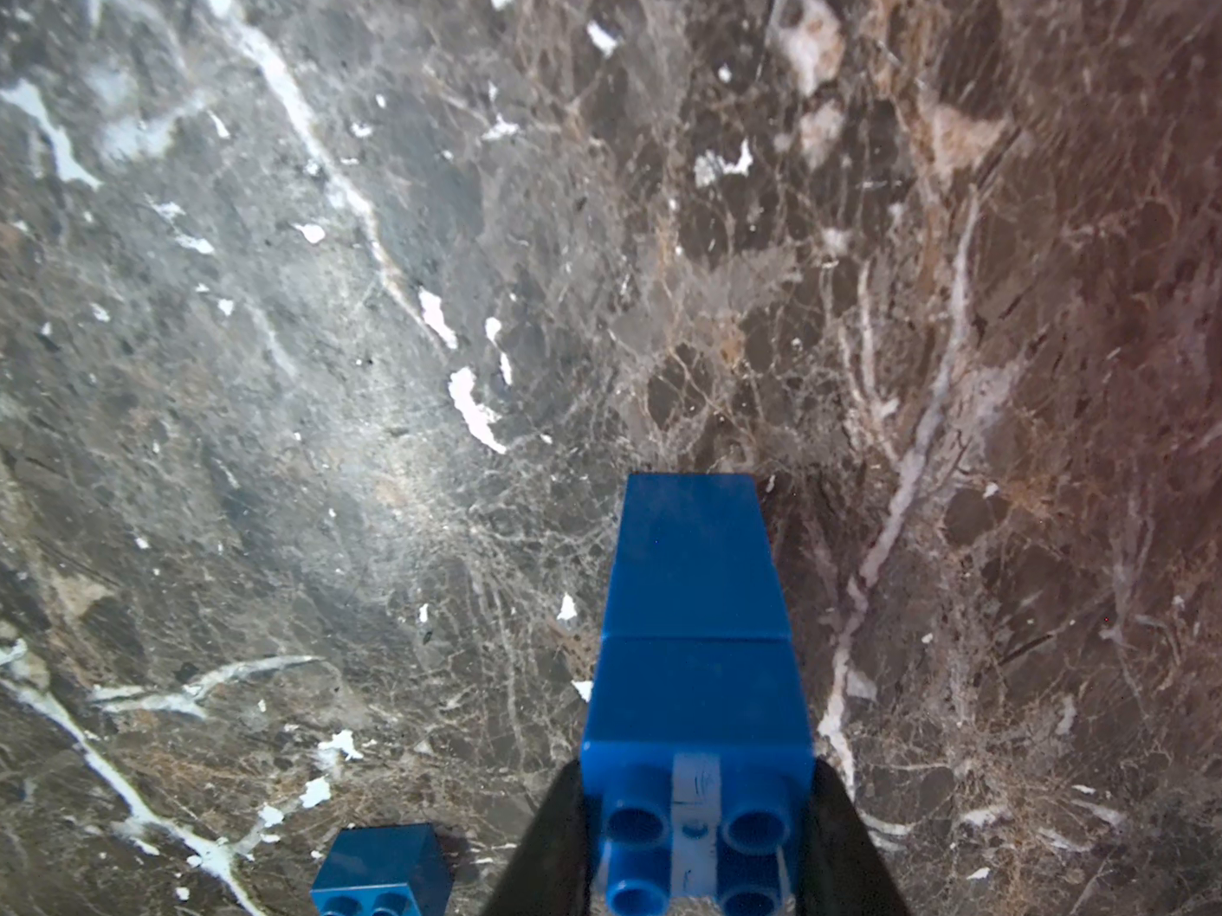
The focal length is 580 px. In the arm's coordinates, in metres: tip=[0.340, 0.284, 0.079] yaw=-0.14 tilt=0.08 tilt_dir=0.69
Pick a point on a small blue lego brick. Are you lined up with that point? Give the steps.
Small blue lego brick: pixel (379, 889)
Where the gripper would land: (690, 786)
Gap right in the image ~ -0.093 m
Gap up in the image ~ -0.105 m
Image right, in the arm's axes = (cos(yaw), sin(yaw)) = (cos(-0.14), sin(-0.14)) = (0.990, -0.140)
Image up, in the arm's axes = (-sin(yaw), cos(yaw)) = (0.140, 0.990)
Move = gap right * image right + gap up * image up = -0.093 * (0.990, -0.140) + (-0.105) * (0.140, 0.990) = (-0.107, -0.091) m
Goal = tip + move = (0.340, 0.284) + (-0.107, -0.091) = (0.233, 0.193) m
Distance to move = sqrt((-0.107)**2 + (-0.091)**2) = 0.140 m
Lined up (within 0.02 m)? 0.140 >= 0.02, so no
